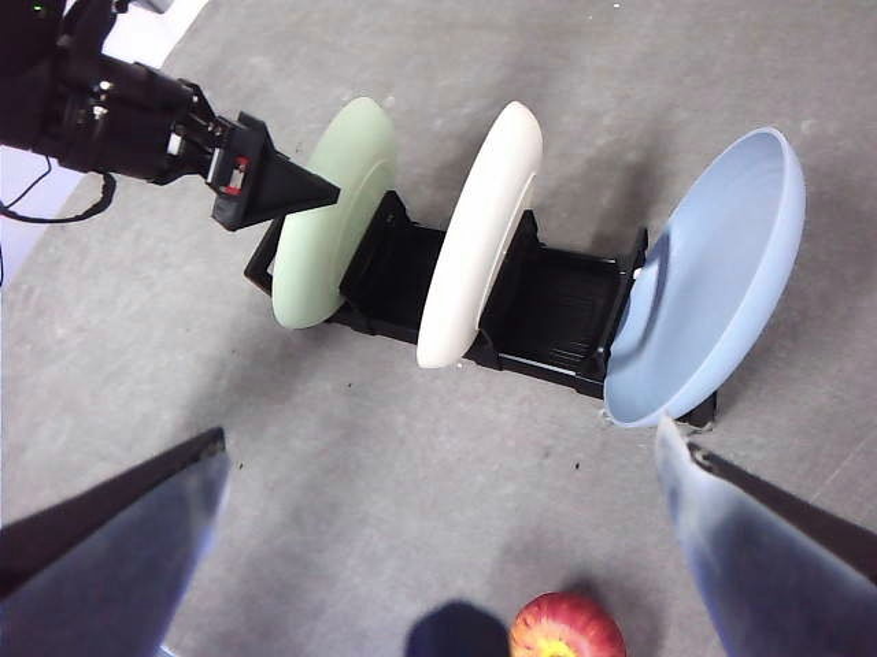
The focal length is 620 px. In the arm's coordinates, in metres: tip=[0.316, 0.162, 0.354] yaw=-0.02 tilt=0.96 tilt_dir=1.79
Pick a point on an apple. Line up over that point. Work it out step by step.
Apple: at (569, 626)
Spot straight below the gripper: (593, 611)
Error right in the image: about -0.014 m
Error up in the image: about -0.008 m
Image right, in the arm's axes = (cos(yaw), sin(yaw)) = (cos(-0.02), sin(-0.02)) = (1.000, -0.020)
Image up, in the arm's axes = (-sin(yaw), cos(yaw)) = (0.020, 1.000)
Move = error right * image right + error up * image up = -0.014 * (1.000, -0.020) + (-0.008) * (0.020, 1.000) = (-0.014, -0.008) m
New position = tip + move = (0.316, 0.162) + (-0.014, -0.008) = (0.302, 0.154) m
Length of the move = sqrt((-0.014)^2 + (-0.008)^2) = 0.016 m
Lined up before the move (within 0.02 m)? 0.016 < 0.02, so yes
